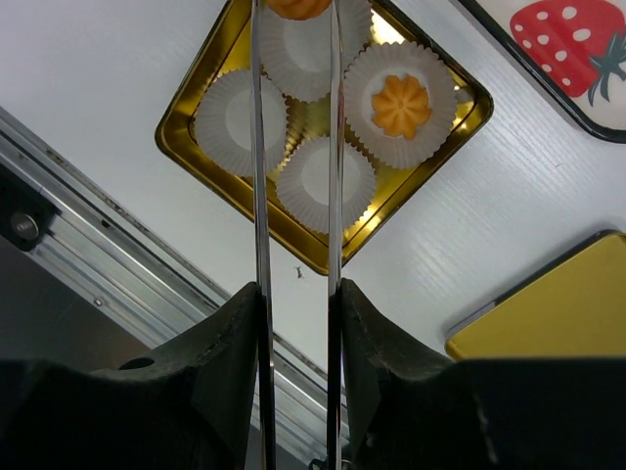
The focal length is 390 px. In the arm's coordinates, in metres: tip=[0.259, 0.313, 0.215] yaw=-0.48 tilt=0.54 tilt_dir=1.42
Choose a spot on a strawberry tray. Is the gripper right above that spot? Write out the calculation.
Strawberry tray: pixel (568, 41)
Spot straight below the gripper: (347, 190)
Error right in the image ~ 0.143 m
Error up in the image ~ 0.099 m
Image right, in the arm's axes = (cos(yaw), sin(yaw)) = (cos(-0.48), sin(-0.48)) = (0.887, -0.462)
Image up, in the arm's axes = (-sin(yaw), cos(yaw)) = (0.462, 0.887)
Move = error right * image right + error up * image up = 0.143 * (0.887, -0.462) + 0.099 * (0.462, 0.887) = (0.173, 0.022) m
Goal = tip + move = (0.259, 0.313) + (0.173, 0.022) = (0.432, 0.335) m
Length of the move = sqrt(0.173**2 + 0.022**2) = 0.174 m
Lined up (within 0.02 m)? 0.174 >= 0.02, so no
